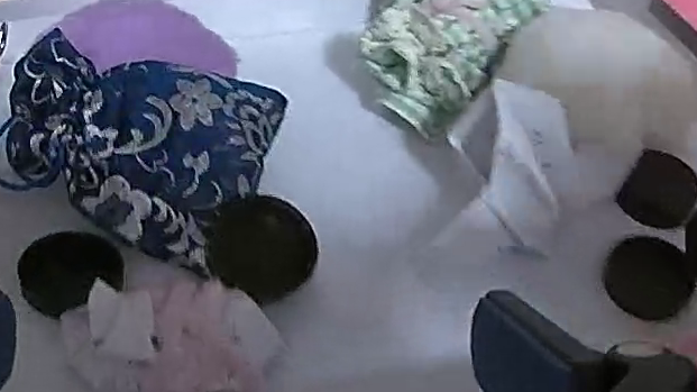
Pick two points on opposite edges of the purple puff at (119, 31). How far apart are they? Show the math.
True size ≈ 6.4 cm
Edges: (59, 29), (221, 37)
Size in the image = √((221 - 59)² + (37 - 29)²) = 162 px
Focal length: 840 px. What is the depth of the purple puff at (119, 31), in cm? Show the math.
Distance from the camera = focal length · true size / size in the image = 840 · 6.4 / 162 = 33.2 cm
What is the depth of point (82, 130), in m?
0.271
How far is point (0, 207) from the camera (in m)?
0.273
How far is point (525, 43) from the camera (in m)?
0.309
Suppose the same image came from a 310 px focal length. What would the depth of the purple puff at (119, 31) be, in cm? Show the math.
Distance from the camera = focal length · true size / size in the image = 310 · 6.4 / 162 = 12.2 cm
